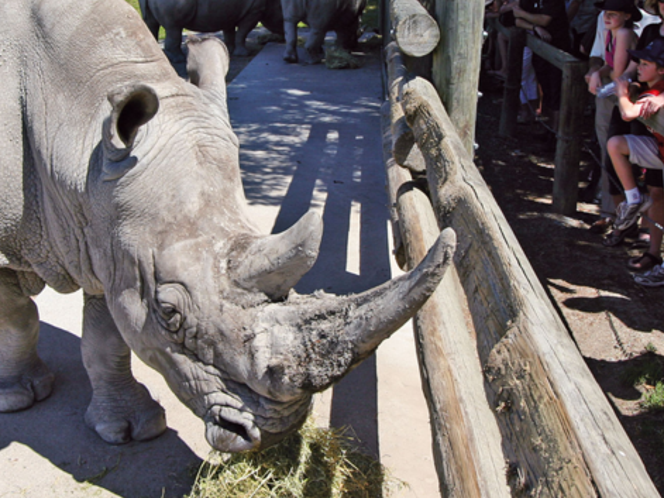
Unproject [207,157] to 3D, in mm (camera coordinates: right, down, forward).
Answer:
(-448, -331, 2903)

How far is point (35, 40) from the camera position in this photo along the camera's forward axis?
3.33m

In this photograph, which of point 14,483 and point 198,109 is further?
point 14,483

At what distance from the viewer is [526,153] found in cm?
865

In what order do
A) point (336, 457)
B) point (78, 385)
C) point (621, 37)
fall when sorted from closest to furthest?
1. point (336, 457)
2. point (78, 385)
3. point (621, 37)

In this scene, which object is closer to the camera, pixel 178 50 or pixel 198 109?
pixel 198 109

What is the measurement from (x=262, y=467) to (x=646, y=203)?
3783mm

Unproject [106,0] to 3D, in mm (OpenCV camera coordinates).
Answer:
(-948, -1042, 3358)

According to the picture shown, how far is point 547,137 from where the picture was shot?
909 cm

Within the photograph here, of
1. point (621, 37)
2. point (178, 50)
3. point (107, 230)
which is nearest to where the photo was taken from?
point (107, 230)

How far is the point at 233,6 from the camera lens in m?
13.1

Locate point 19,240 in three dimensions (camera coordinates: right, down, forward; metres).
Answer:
(-1.35, -0.04, 3.45)

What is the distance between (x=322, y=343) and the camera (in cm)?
238

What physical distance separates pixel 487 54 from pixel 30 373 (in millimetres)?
9006

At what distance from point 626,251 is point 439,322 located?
3780 millimetres

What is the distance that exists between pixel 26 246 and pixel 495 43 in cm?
921

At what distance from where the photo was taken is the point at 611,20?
19.0ft

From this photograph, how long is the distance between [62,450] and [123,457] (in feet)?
1.07

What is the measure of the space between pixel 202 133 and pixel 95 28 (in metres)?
0.70

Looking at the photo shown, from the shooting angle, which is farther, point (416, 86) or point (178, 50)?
point (178, 50)

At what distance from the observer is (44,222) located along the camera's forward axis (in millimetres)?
3385

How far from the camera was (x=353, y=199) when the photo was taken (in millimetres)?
7121

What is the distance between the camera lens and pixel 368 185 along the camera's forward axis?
24.7ft
